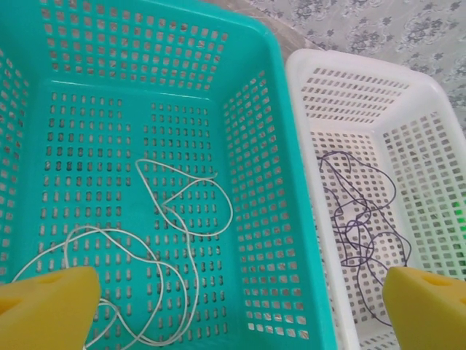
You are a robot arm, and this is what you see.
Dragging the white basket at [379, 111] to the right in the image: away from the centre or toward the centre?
away from the centre
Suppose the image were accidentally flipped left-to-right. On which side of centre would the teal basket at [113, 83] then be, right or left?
right
